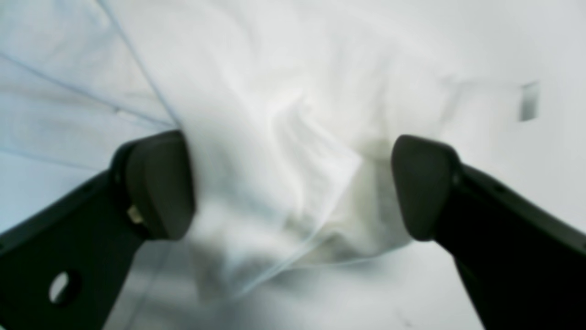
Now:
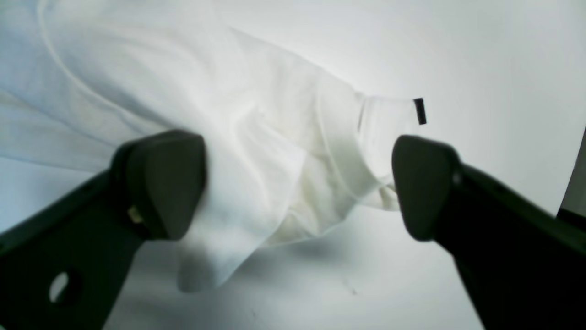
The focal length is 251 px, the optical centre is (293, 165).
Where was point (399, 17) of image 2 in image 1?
out of view
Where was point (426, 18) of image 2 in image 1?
out of view
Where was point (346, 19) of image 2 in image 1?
out of view
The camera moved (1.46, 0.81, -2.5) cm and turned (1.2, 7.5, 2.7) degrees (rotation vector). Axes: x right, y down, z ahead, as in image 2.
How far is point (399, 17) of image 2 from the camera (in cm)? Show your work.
In image 1: out of view, so can't triangulate
Depth by eye ~ 19.2 cm
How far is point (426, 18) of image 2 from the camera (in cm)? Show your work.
In image 1: out of view, so can't triangulate
Depth by eye ~ 19.5 cm
